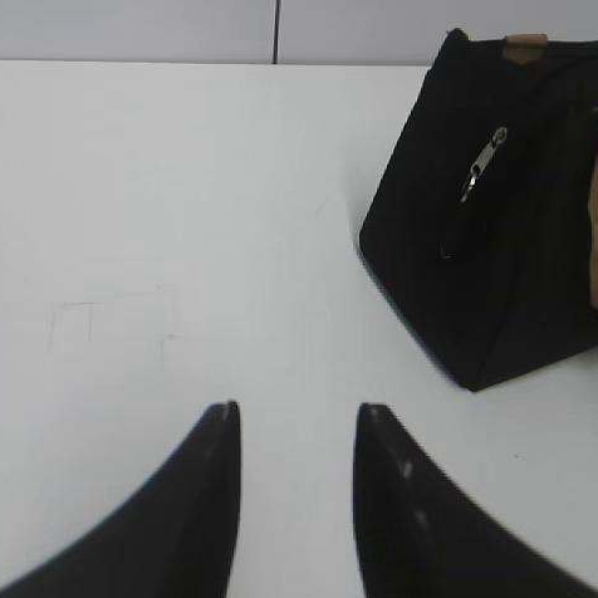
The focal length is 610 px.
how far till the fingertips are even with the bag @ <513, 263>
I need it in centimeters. 23.7 centimeters.
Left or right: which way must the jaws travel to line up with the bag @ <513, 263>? Right.
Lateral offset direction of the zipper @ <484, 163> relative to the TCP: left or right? Right.
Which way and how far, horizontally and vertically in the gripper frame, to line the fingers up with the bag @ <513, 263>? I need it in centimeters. Right: 12.5 centimeters, down: 4.1 centimeters.
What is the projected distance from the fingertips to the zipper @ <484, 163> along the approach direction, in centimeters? 24.6 centimeters.
